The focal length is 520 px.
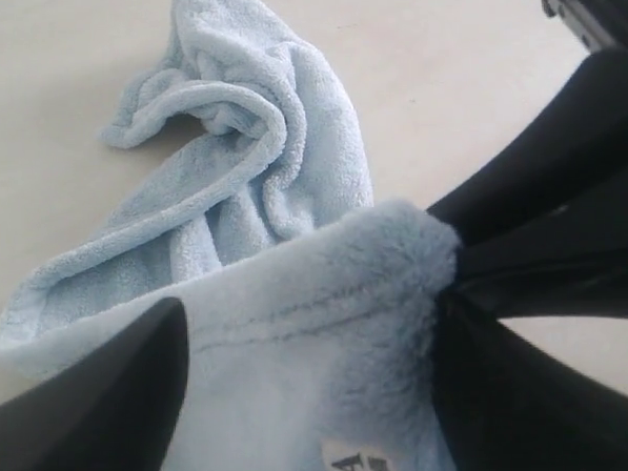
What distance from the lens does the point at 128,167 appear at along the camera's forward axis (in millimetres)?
403

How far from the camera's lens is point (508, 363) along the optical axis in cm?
8.6

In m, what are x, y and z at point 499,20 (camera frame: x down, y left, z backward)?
(-0.232, -0.200, -0.558)

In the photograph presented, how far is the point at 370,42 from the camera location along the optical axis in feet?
1.69

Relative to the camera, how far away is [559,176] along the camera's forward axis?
106mm

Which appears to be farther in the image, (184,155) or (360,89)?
(360,89)

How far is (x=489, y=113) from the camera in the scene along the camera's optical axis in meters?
0.48

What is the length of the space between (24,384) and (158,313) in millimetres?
263

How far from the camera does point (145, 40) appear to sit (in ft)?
1.58

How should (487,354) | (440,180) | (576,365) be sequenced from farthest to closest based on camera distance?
1. (440,180)
2. (576,365)
3. (487,354)

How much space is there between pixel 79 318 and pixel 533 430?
0.31m

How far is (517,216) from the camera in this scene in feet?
0.36

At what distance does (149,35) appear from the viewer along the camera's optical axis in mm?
487

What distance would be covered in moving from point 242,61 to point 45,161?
170mm

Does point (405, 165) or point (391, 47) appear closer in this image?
point (405, 165)

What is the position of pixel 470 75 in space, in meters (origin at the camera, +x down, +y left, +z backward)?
(-0.157, -0.153, -0.506)

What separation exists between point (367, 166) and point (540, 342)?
175mm

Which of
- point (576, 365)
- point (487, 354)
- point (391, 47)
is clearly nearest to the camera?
point (487, 354)

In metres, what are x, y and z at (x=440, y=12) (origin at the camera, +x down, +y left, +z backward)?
(-0.241, -0.136, -0.555)

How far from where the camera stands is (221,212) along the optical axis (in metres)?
0.36

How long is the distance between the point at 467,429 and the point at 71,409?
6.9 centimetres

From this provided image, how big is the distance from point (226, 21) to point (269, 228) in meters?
0.18

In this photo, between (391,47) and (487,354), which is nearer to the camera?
(487,354)
